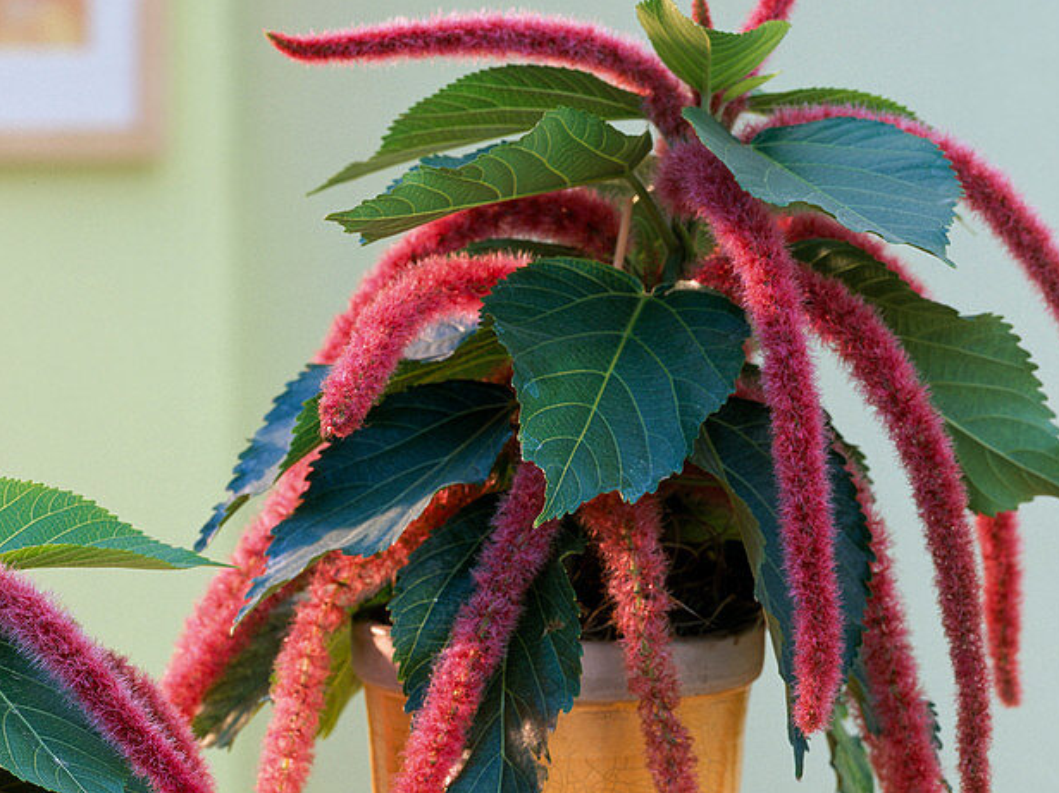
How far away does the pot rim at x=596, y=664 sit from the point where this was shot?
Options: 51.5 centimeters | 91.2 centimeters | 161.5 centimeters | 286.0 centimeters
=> 91.2 centimeters
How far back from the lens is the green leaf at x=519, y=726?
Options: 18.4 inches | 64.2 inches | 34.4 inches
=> 34.4 inches
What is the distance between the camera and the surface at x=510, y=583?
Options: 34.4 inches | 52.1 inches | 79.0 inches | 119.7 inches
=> 34.4 inches
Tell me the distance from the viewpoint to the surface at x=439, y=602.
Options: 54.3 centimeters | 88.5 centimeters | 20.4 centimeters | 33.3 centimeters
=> 88.5 centimeters
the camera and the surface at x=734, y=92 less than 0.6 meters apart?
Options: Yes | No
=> No
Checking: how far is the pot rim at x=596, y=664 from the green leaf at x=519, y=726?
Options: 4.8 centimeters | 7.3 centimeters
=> 4.8 centimeters
